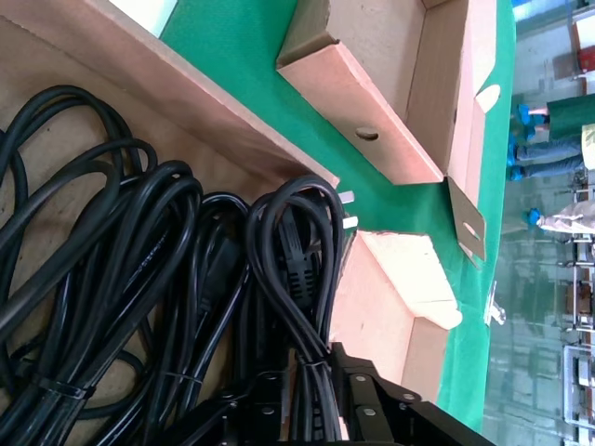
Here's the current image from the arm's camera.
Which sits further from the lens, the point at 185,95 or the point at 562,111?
The point at 562,111

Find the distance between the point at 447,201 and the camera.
44.7 centimetres

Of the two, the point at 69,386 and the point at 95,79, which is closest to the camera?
The point at 69,386

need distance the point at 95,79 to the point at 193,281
10.6 centimetres

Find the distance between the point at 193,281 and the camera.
17.0 centimetres

